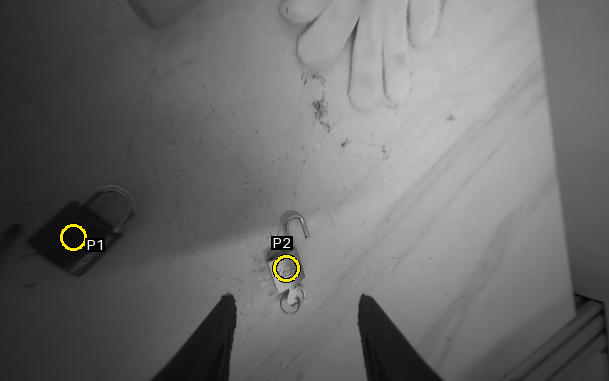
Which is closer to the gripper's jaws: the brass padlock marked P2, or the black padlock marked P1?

the brass padlock

